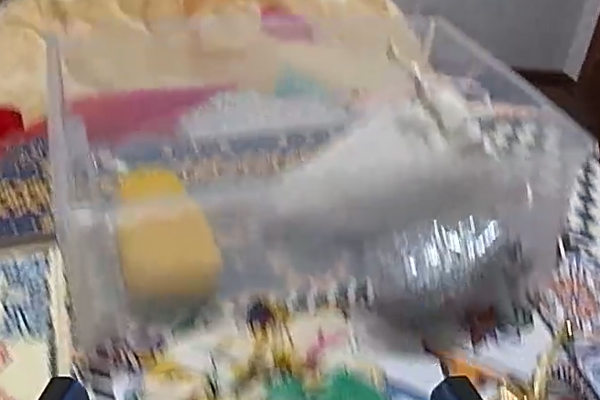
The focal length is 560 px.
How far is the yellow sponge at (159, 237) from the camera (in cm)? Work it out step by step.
Real size ≈ 3.4 cm
Edge pixels: (117, 242), (211, 231)
Size in the image = √((211 - 117)² + (242 - 231)²) = 95 px
Depth = focal length · real size / size in the image = 560 · 3.4 / 95 = 20.0 cm
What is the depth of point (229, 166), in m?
0.328
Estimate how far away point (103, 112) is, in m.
0.319
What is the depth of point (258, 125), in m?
0.363
